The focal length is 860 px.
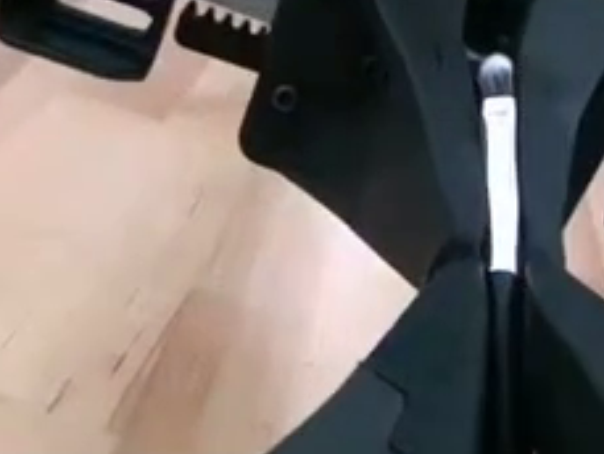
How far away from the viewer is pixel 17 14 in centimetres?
19.0

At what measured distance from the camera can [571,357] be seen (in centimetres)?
7.8

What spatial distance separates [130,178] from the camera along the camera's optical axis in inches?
14.26

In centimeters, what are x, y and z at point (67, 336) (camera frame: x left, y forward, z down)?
(7.2, 28.3, 3.4)

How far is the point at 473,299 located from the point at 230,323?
225mm

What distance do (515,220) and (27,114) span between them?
0.302 meters

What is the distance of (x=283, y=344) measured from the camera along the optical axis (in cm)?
31.0

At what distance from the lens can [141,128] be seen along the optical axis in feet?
1.293

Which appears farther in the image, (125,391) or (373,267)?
(373,267)

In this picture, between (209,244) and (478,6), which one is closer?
(478,6)

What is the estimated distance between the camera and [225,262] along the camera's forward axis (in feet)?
1.108

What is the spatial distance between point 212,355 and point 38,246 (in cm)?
7.3

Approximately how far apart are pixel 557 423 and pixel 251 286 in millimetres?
251

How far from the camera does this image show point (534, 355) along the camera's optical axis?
90mm

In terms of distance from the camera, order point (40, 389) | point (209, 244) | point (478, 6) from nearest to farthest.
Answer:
point (478, 6)
point (40, 389)
point (209, 244)

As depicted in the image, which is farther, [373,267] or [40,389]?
[373,267]

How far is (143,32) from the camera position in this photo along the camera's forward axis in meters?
0.197

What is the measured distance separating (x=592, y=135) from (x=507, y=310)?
0.087m

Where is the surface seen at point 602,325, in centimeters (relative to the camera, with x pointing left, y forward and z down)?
(-3.0, 8.3, 1.0)

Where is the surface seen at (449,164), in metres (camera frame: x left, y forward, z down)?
(-0.022, 0.122, -0.009)

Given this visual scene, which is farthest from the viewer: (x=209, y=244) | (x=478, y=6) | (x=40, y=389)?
(x=209, y=244)

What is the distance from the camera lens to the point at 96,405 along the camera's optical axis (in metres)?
0.266

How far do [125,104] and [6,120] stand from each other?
5.7 cm
